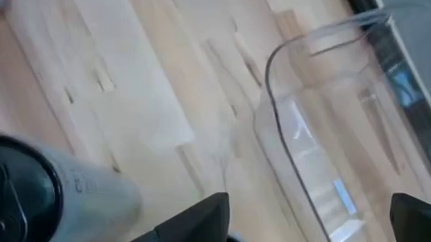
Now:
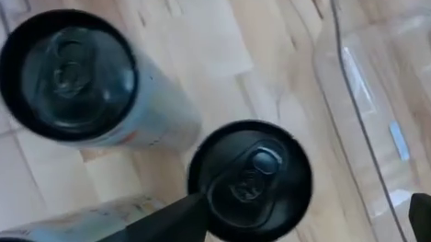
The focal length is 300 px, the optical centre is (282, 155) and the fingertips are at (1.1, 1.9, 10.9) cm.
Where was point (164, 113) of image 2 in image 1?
[100, 208]
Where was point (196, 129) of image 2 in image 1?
[137, 208]
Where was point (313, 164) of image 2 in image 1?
[265, 231]
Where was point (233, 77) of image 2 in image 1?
[175, 149]
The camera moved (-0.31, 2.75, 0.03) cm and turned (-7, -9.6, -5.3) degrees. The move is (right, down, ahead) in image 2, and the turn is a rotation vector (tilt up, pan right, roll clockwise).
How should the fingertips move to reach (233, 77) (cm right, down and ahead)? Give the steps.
Same point in image 1: (175, 149)
Lens distortion: small
With the camera's turn undone = (175, 149) rotated by (7, 9.6, 5.3) degrees = (231, 106)
Shift in y = 106 - 77 = 29 px
Pixels from centre = 106 - 155 = -49 px
Depth = (focal length * move down - pixels from centre * move ahead) / shift = (300 * 2.75 - (-49) * 0.03) / 29 = (825 - (-1.47)) / 29 = 826.47 / 29 = 28.5 cm
Right of the camera = (x - centre x) * depth / focal length = (233 - 282) * 28.5 / 300 = -4.7 cm
Down from the camera = (y - centre y) * depth / focal length = (77 - 155) * 28.5 / 300 = -7.4 cm
Offset = (right, down, depth) - fingertips = (-4.7, -7.4, 28.5) - (1.1, 1.9, 10.9) = (-5.8, -9.3, 17.6) cm
Between the fingers? no
